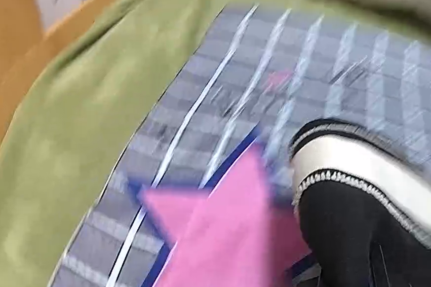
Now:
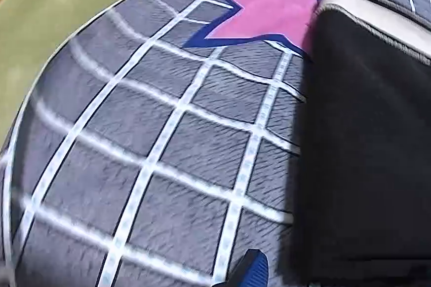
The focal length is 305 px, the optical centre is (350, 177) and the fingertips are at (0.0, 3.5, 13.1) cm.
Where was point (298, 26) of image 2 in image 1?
[241, 258]
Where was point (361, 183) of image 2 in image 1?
out of view
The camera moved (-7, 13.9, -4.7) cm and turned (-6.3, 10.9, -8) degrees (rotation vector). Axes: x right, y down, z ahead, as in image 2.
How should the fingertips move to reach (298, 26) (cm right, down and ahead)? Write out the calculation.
Match in image 1: (241, 258)
Lens distortion: too large to triangulate
Estimated depth ≈ 21.4 cm
Right of the camera ≈ -4.1 cm
Down from the camera ≈ -11.8 cm
Offset = (right, down, depth) − fingertips = (-4.1, -11.8, 21.4) − (0.0, 3.5, 13.1) = (-4.1, -15.3, 8.3) cm
Would closing now pinch that exact spot? no
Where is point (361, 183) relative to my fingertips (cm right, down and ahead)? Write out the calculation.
Match in image 1: out of view, so can't triangulate
Estimated depth ≈ 13.7 cm
Right of the camera = (x − centre x) × depth ÷ focal length = (361 − 350) × 13.7 ÷ 305 = 0.5 cm
Down from the camera = (y − centre y) × depth ÷ focal length = (183 − 177) × 13.7 ÷ 305 = 0.3 cm
Offset = (right, down, depth) − fingertips = (0.5, 0.3, 13.7) − (0.0, 3.5, 13.1) = (0.5, -3.2, 0.6) cm
Would closing now pinch that exact spot? no
